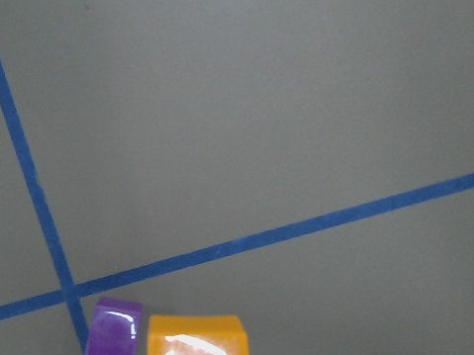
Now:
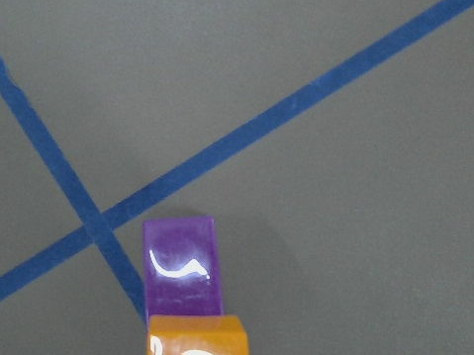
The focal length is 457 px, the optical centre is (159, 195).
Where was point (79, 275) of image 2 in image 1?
[50, 320]
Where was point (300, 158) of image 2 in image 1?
[212, 287]
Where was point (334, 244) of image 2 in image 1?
hidden
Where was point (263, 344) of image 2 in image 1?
out of view
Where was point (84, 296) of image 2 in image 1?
[50, 334]
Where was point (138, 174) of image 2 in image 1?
[105, 267]
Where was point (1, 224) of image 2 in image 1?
[7, 273]
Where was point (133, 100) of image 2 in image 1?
[114, 217]
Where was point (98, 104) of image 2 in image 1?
[91, 213]
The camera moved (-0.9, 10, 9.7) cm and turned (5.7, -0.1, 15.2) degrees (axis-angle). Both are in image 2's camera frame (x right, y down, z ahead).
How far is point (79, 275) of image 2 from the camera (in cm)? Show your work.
Match in image 1: (50, 320)
Lens distortion: small
Corrected for the turn = (50, 320) rotated by (-5.7, 0.1, -15.2) degrees = (91, 395)
Disparity in y = 395 - 275 = 120 px
Pixels from centre = 395 - 195 = 200 px
Depth = (focal length · move down - pixels from centre · move ahead) / disparity = (457 · 10 - 200 · 9.7) / 120 = (4570 - 1940) / 120 = 2630 / 120 = 21.9 cm
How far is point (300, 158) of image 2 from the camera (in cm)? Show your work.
Match in image 1: (212, 287)
Lens distortion: small
Corrected for the turn = (212, 287) rotated by (-5.7, 0.1, -15.2) degrees = (243, 317)
Disparity in y = 317 - 158 = 159 px
Pixels from centre = 317 - 195 = 122 px
Depth = (focal length · move down - pixels from centre · move ahead) / disparity = (457 · 10 - 122 · 9.7) / 159 = (4570 - 1183.4) / 159 = 3386.6 / 159 = 21.3 cm
